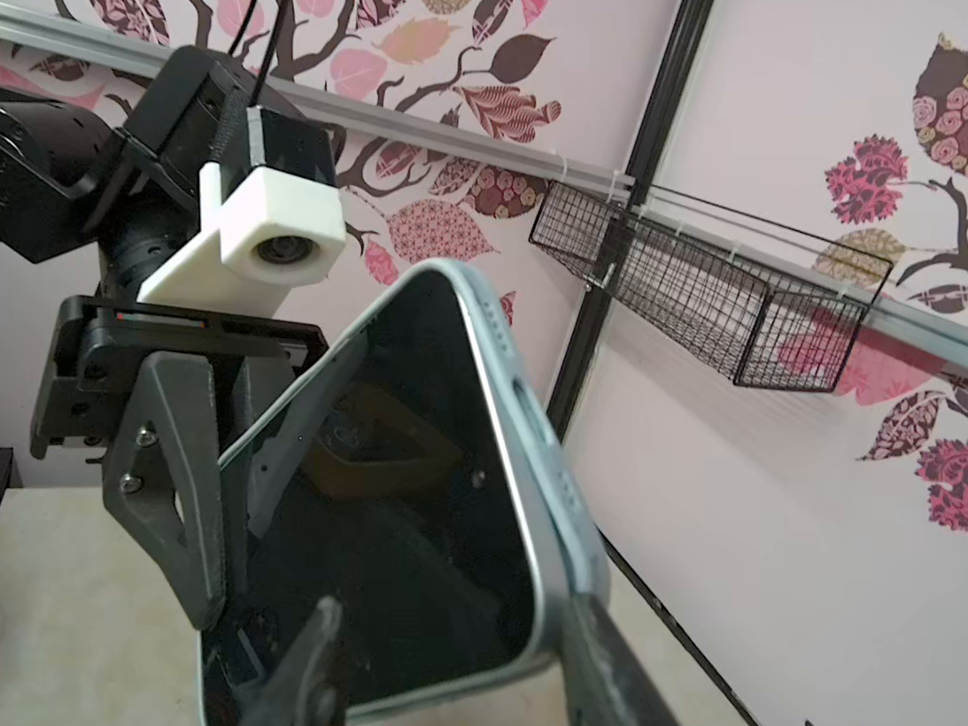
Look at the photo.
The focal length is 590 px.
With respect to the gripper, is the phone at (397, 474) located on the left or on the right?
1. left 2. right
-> 1. left
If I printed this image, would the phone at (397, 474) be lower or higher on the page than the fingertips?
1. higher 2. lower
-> 1. higher
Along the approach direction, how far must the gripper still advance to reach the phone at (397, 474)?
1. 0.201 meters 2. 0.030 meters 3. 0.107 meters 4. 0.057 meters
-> 2. 0.030 meters
